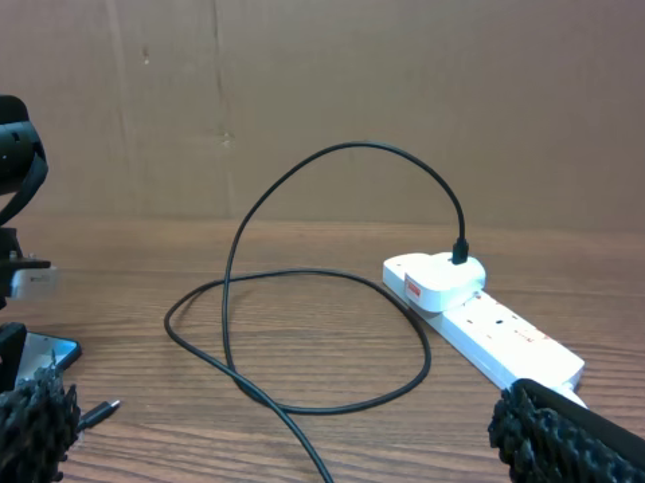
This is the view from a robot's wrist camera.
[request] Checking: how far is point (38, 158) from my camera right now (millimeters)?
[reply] approximately 290 millimeters
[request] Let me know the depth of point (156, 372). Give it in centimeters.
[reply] approximately 35.4 centimeters
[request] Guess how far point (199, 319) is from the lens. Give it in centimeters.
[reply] approximately 42.0 centimeters
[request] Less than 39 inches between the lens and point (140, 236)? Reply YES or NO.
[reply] YES
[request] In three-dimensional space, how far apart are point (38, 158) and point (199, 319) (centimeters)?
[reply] approximately 20.2 centimeters
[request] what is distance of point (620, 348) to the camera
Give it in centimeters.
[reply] approximately 39.3 centimeters
